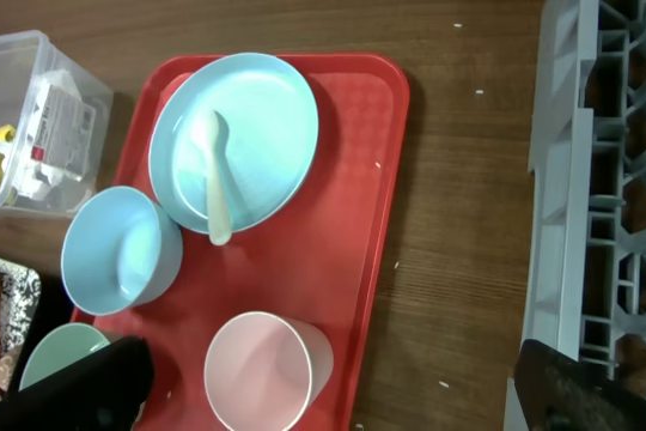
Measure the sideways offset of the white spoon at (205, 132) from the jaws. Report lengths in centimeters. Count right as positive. -13.0
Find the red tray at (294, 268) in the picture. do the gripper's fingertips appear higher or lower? Lower
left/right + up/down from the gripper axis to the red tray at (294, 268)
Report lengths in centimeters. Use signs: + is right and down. [-3.2, 11.4]
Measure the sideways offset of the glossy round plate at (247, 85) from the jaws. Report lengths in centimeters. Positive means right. -8.8
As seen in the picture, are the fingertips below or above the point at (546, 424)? Above
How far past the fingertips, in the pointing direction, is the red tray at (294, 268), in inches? 8.6
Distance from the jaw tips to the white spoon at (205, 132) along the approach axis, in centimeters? 32.2
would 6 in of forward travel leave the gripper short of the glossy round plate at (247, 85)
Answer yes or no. Yes
